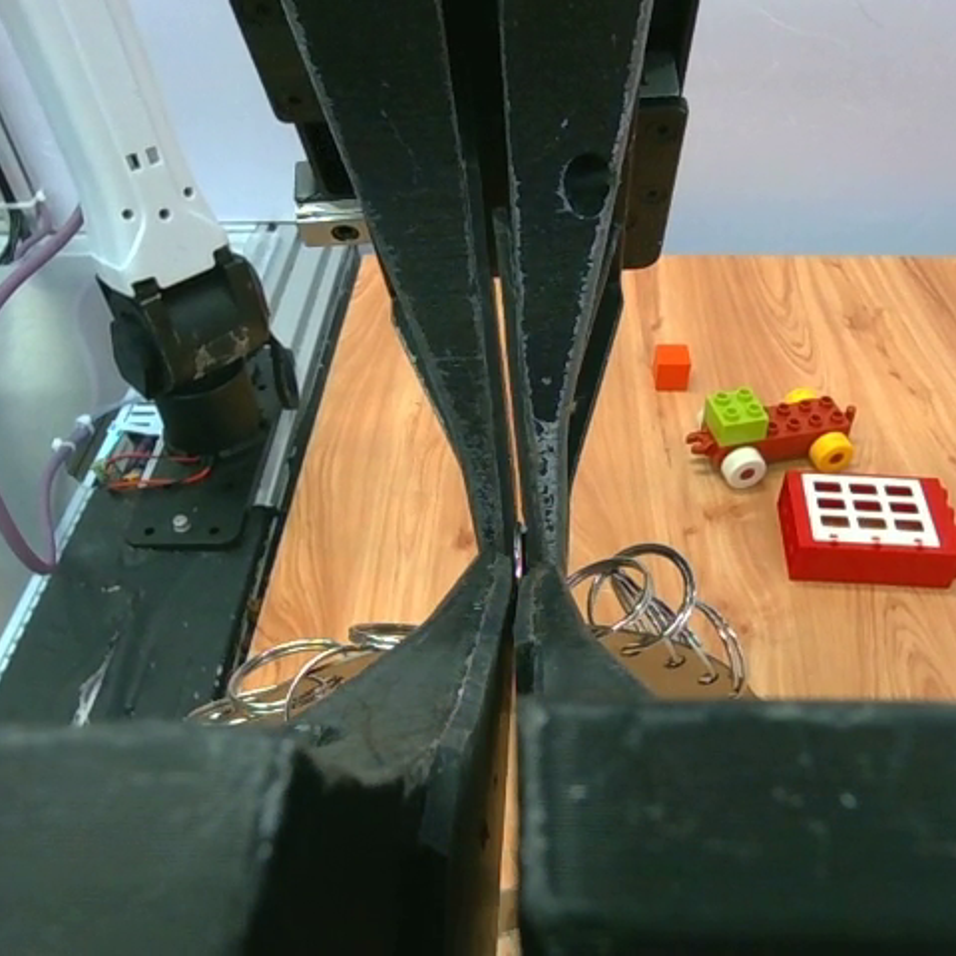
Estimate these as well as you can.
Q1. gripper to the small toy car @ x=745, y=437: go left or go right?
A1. From what I can see, right.

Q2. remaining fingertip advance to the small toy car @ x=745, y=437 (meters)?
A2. That'd be 0.296 meters.

